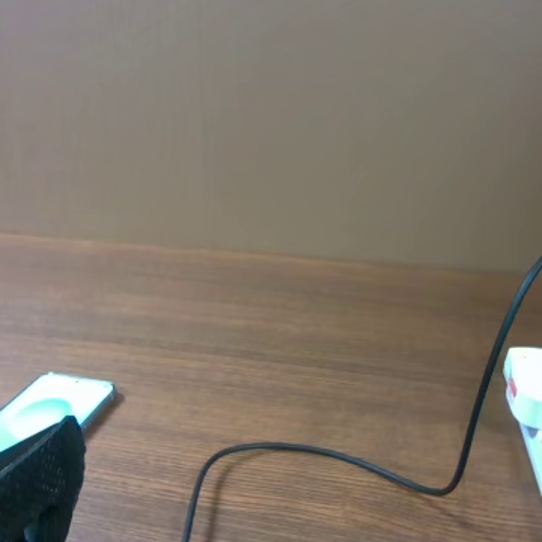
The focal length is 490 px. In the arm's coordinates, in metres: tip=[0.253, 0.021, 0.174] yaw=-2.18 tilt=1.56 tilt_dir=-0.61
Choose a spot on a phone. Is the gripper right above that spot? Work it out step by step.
Phone: pixel (59, 396)
Going straight down, the gripper lands: below the image
Offset right in the image: about -0.194 m
Offset up in the image: about 0.223 m
Image right, in the arm's axes = (cos(yaw), sin(yaw)) = (cos(-2.18), sin(-2.18)) = (-0.572, -0.820)
Image up, in the arm's axes = (-sin(yaw), cos(yaw)) = (0.820, -0.572)
Move = offset right * image right + offset up * image up = -0.194 * (-0.572, -0.820) + 0.223 * (0.820, -0.572) = (0.294, 0.032) m
Target = tip + move = (0.253, 0.021) + (0.294, 0.032) = (0.547, 0.053) m
Distance to move = sqrt(0.294^2 + 0.032^2) = 0.296 m
Lined up (within 0.02 m)? 0.296 >= 0.02, so no
